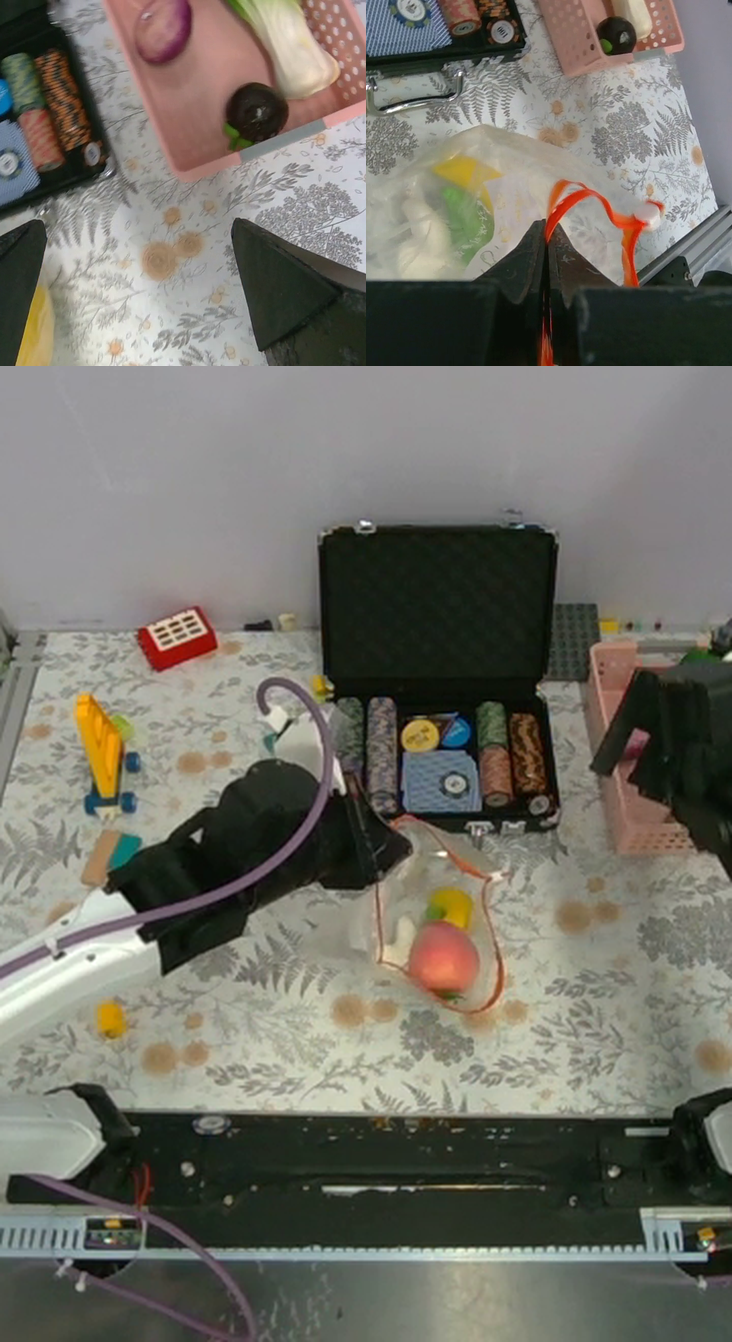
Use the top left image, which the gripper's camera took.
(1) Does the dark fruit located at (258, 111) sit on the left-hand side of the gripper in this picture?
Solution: no
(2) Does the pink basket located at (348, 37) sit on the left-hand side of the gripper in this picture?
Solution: no
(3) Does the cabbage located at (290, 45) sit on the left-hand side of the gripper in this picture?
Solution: no
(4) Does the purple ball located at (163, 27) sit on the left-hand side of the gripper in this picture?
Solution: no
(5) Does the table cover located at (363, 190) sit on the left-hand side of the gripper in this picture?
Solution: no
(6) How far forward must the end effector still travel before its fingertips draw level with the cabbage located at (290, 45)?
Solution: Roughly 23.8 cm ahead of the tips.
